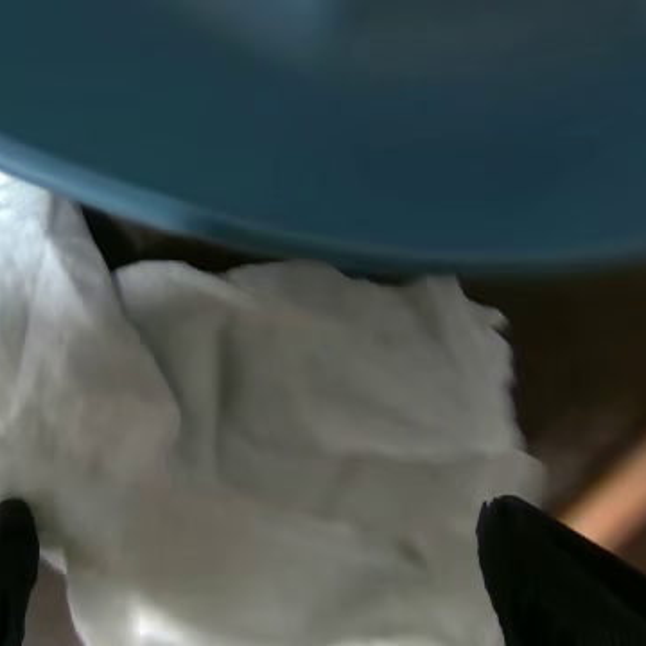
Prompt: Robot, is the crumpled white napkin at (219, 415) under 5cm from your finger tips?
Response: Yes

